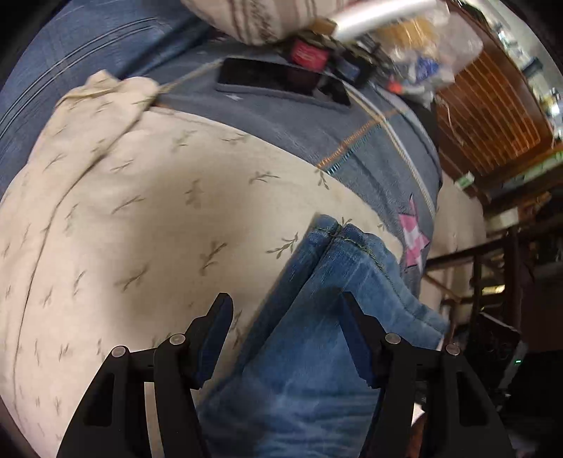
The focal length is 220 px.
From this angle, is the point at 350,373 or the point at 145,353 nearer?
the point at 145,353

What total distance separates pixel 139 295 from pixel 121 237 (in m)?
0.036

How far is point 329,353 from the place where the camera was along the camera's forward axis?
0.371 ft

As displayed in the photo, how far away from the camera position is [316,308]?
0.382 ft

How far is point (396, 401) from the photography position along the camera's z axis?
0.044 meters

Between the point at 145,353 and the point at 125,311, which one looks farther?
the point at 125,311

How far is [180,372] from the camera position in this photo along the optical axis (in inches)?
2.26

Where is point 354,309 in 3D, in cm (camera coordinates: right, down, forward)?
(3.3, 3.3, 9.5)

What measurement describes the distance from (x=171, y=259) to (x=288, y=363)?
0.087 meters

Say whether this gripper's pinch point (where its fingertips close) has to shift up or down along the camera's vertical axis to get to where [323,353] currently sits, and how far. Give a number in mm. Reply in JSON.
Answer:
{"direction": "down", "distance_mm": 31}

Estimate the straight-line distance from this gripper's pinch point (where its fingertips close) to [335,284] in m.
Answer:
0.033

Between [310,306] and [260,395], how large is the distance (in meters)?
0.060

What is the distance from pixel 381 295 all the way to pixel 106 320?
17.3 centimetres

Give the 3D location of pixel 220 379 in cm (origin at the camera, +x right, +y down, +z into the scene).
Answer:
(-3.6, 8.0, 10.2)

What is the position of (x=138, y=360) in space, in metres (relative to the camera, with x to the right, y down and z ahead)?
(-0.057, 0.047, 0.061)

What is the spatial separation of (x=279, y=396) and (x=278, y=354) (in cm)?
2.7

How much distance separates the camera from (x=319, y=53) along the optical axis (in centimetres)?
19.4

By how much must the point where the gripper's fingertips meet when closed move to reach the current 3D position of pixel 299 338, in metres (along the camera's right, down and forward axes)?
(0.009, 0.019, -0.020)

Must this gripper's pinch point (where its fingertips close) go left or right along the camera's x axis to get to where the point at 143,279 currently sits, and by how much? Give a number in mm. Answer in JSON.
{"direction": "left", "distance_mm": 79}

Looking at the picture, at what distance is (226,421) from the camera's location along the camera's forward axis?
0.091 meters

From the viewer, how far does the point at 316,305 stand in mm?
117

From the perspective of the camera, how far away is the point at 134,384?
52 mm

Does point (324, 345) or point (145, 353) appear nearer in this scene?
point (145, 353)

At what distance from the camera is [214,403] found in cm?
9.5
